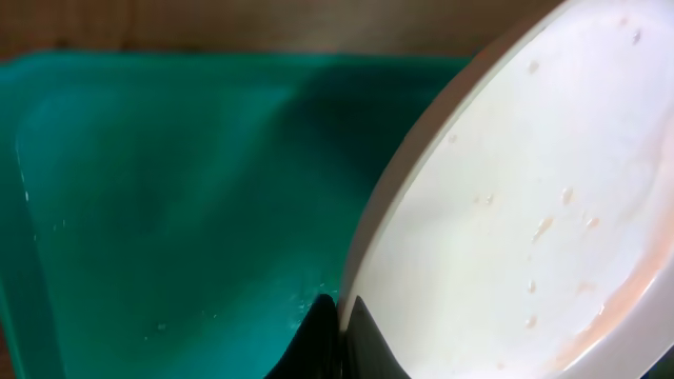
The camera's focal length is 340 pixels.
The surface at (x=428, y=296) lies at roughly 5 in from the camera.
The tray at (x=158, y=200) lies at roughly 8 in from the camera.
The plate at (x=528, y=200) lies at roughly 5 in from the camera.
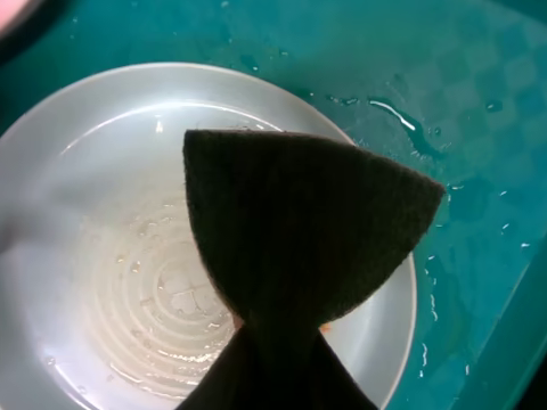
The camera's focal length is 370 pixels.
The dark sponge at (x=303, y=228) lies at roughly 3 in from the camera.
The surface at (x=466, y=305) lies at roughly 6 in from the camera.
The surface at (x=505, y=269) lies at roughly 6 in from the camera.
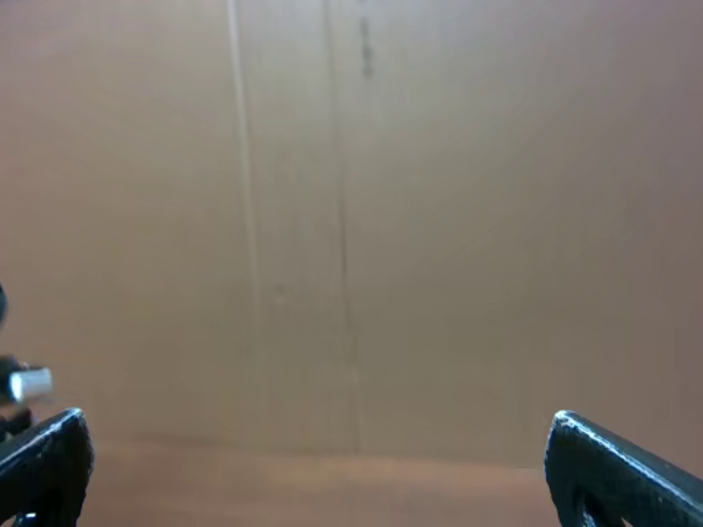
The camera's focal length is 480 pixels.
The brown wall at (x=440, y=220) lies at roughly 24 in from the camera.
The surface at (x=368, y=201) lies at roughly 25 in from the camera.
The surface at (x=419, y=126) lies at roughly 24 in from the camera.
